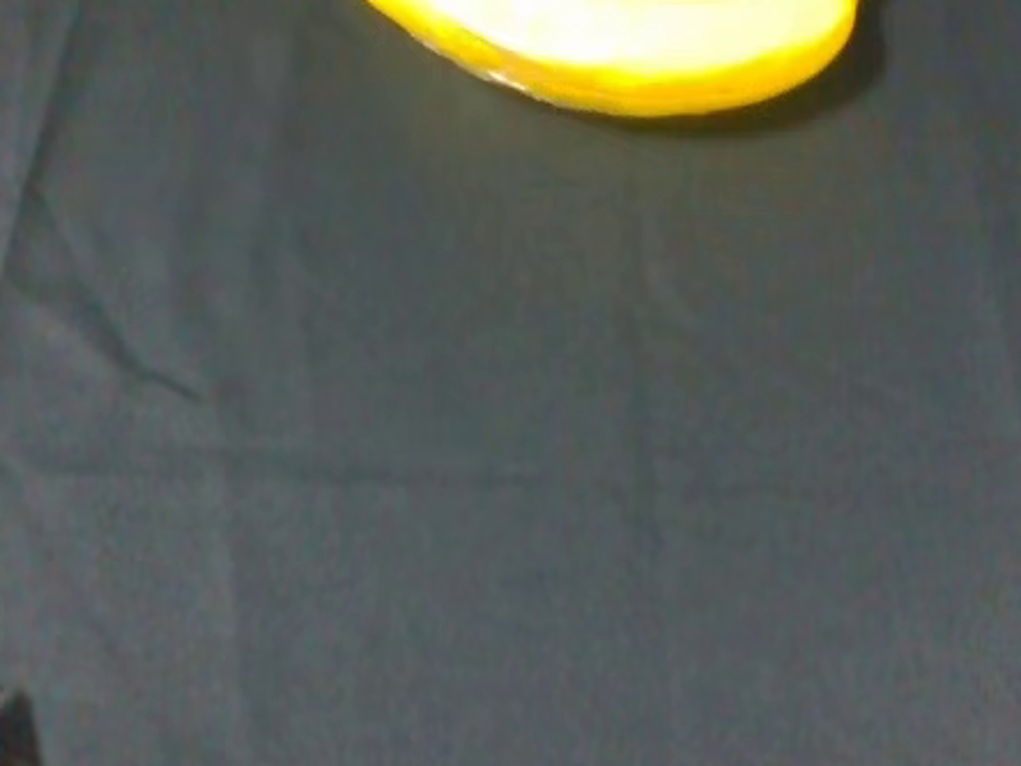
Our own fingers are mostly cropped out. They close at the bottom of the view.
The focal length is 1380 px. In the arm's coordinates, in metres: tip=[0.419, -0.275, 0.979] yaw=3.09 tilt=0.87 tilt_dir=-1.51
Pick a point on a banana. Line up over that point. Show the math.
Banana: at (578, 12)
Spot straight below the gripper: below the image
Gap right in the image ≈ -0.011 m
Gap up in the image ≈ 0.266 m
Image right, in the arm's axes = (cos(yaw), sin(yaw)) = (cos(3.09), sin(3.09)) = (-0.999, 0.052)
Image up, in the arm's axes = (-sin(yaw), cos(yaw)) = (-0.052, -0.999)
Move = gap right * image right + gap up * image up = -0.011 * (-0.999, 0.052) + 0.266 * (-0.052, -0.999) = (-0.003, -0.266) m
Goal = tip + move = (0.419, -0.275) + (-0.003, -0.266) = (0.416, -0.541) m
Distance to move = sqrt((-0.003)^2 + (-0.266)^2) = 0.266 m
Already lined up (within 0.02 m)? 0.266 >= 0.02, so no
